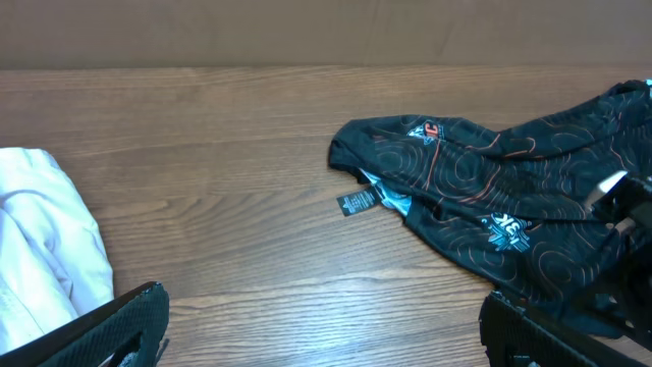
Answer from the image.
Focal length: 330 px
[INFO] fingertips → the garment located at (55, 268): 13.1 inches
